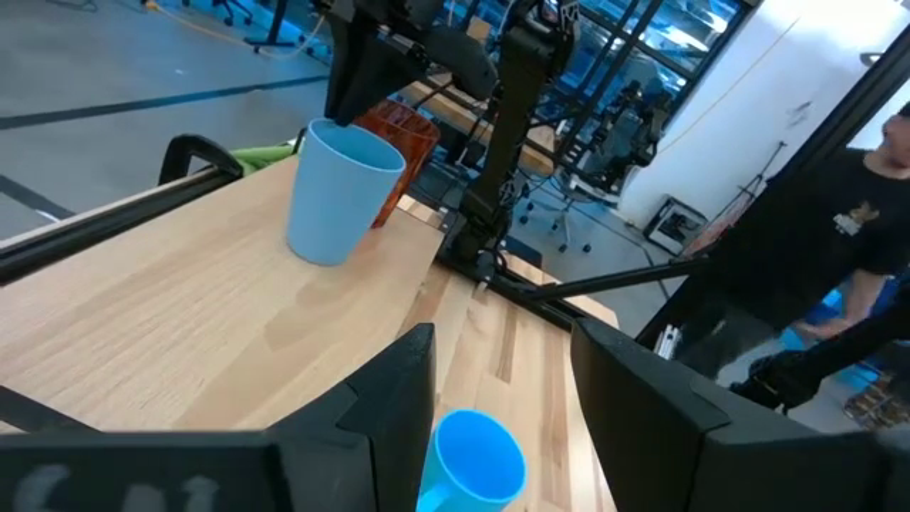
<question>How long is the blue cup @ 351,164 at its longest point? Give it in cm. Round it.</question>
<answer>12 cm end to end.</answer>
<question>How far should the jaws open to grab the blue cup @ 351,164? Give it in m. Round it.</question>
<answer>Around 0.07 m, I'd say.</answer>
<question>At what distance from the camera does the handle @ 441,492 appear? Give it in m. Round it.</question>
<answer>About 0.35 m from the camera.</answer>
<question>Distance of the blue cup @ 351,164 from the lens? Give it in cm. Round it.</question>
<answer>33 cm or so.</answer>
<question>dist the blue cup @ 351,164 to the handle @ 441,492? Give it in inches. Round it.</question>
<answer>It's about 10 in.</answer>
